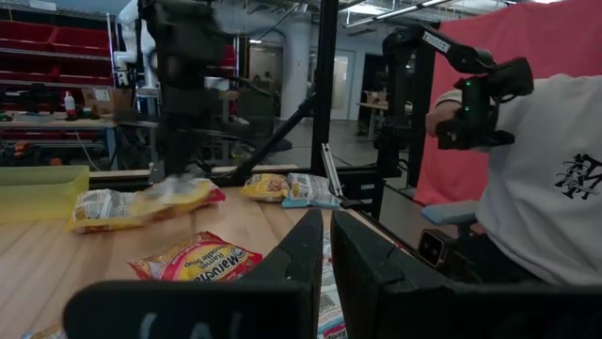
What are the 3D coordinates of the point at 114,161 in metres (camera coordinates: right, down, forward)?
(-1.859, -0.113, 2.973)

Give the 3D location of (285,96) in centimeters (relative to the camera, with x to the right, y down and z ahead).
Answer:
(-29.6, -126.5, 504.8)

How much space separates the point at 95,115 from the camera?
294.4cm

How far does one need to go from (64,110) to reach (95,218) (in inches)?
130.75

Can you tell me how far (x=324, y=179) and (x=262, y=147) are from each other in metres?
0.183

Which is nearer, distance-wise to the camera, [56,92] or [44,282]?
[44,282]

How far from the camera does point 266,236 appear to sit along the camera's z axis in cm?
53.9

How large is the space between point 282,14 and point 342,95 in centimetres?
159.5

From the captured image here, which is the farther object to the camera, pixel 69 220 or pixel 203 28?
pixel 69 220

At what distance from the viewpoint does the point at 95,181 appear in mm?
719

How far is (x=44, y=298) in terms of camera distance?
1.166 ft

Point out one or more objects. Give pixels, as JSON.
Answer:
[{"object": "white shirt", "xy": [540, 197]}]

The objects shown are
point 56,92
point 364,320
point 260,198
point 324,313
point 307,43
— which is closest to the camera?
point 364,320

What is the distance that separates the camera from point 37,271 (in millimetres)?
399

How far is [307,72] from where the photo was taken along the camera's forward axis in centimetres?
500.8

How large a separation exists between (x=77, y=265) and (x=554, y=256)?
68.6 centimetres

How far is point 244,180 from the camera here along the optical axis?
2.610 feet

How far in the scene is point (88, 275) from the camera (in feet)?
1.315
